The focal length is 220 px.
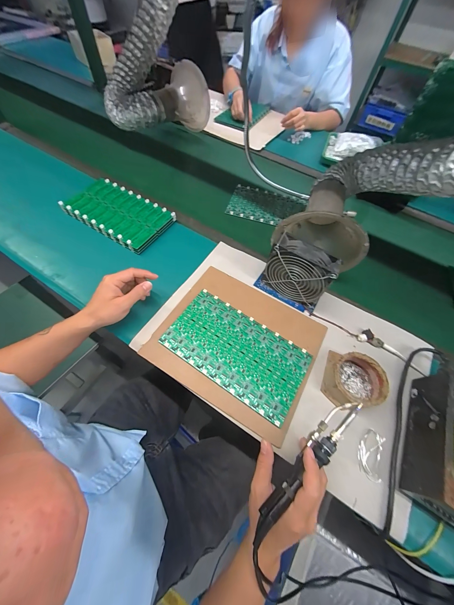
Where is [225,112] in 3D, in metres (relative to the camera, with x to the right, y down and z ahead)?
(-0.006, -0.773, 0.889)

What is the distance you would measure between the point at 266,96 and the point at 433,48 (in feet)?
4.682

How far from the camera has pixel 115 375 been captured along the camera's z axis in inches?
41.02

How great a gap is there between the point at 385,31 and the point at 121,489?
8.519 ft

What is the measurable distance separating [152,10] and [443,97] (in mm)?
762

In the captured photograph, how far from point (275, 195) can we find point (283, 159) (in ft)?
0.689

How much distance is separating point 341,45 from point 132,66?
73.7 cm

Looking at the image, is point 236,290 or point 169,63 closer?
point 236,290

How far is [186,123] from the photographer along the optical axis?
2.580 ft

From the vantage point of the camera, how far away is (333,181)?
1.528 feet

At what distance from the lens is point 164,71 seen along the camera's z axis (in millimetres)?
800

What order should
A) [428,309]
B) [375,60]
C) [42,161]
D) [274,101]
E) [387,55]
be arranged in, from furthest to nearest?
[375,60]
[387,55]
[274,101]
[42,161]
[428,309]

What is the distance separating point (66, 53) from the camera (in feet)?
3.636

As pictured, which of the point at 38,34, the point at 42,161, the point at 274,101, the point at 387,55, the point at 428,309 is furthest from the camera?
the point at 387,55

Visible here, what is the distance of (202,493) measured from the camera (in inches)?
17.50

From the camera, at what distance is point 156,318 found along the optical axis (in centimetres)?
43.1

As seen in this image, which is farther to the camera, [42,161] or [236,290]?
[42,161]

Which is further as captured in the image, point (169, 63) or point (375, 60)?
point (375, 60)

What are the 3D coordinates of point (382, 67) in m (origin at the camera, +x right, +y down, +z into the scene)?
(1.039, -1.568, 1.463)

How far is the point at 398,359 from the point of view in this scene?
40.8cm

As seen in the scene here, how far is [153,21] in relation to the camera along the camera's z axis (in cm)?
60.0

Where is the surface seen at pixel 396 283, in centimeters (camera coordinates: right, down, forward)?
(39.5, -4.4, 51.1)

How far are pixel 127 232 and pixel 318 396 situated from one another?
0.527 meters
